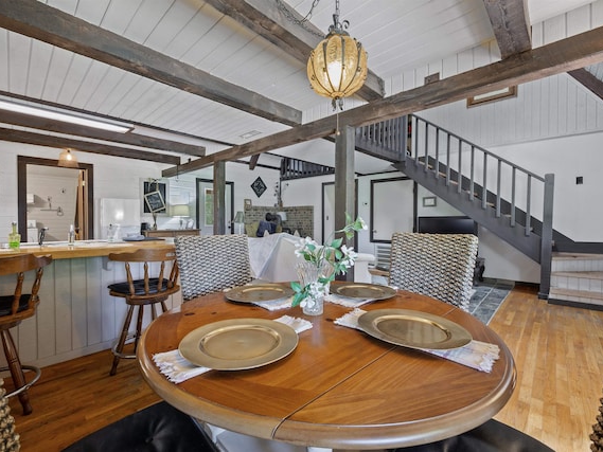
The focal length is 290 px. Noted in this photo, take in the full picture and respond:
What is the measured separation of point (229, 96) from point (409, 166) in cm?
375

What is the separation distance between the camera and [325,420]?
0.55m

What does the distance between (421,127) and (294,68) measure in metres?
4.42

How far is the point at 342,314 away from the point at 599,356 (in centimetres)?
272

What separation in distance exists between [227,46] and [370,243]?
18.1ft

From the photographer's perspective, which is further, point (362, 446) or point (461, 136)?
point (461, 136)

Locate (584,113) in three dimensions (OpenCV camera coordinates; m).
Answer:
(4.27, -1.70, 4.50)

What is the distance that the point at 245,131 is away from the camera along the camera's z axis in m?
4.28

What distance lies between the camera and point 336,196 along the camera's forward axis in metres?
3.26

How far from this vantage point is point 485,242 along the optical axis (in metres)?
5.41

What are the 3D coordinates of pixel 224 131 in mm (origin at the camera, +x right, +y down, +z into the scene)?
(-1159, -1409, 4300)

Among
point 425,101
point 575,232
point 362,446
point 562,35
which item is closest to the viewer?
point 362,446

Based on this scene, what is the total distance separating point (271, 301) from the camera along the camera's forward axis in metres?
1.26

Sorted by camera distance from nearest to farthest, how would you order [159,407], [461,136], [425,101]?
[159,407], [425,101], [461,136]

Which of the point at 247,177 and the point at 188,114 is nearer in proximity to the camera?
the point at 188,114

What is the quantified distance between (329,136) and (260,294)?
2.72 meters

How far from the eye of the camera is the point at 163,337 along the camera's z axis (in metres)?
0.91

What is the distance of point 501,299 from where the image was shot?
4238mm

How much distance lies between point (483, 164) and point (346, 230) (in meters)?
5.18

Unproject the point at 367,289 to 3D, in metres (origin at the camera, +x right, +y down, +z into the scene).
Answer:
(0.33, 0.32, 1.46)

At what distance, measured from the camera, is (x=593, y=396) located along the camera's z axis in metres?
1.89

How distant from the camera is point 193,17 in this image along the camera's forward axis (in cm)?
191

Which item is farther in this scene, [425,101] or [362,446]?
[425,101]
